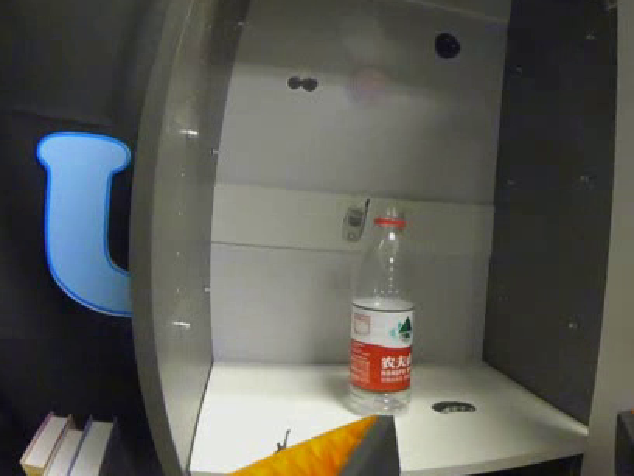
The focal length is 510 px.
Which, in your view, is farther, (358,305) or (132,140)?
(132,140)

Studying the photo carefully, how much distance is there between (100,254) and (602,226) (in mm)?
723

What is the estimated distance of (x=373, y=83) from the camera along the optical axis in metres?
0.603

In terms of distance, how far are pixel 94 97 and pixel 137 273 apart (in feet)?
1.911

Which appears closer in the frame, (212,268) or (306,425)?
(306,425)

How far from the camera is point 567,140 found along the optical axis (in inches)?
17.60

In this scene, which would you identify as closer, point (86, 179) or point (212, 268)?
point (212, 268)

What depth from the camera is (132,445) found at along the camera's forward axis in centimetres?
64.1

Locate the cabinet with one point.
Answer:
(198,133)

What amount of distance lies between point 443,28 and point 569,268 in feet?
1.317

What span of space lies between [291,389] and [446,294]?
25.2 centimetres

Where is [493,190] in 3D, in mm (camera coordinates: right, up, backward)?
(235, 71, -631)

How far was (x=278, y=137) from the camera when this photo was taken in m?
0.605

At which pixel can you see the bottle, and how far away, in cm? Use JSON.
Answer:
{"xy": [379, 315], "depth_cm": 46.7}

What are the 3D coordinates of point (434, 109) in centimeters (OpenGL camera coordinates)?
(14.8, 18.9, -61.3)

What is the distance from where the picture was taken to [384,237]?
0.475 m

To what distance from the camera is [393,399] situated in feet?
1.590

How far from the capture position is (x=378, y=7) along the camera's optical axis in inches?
23.23

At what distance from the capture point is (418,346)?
2.148 feet
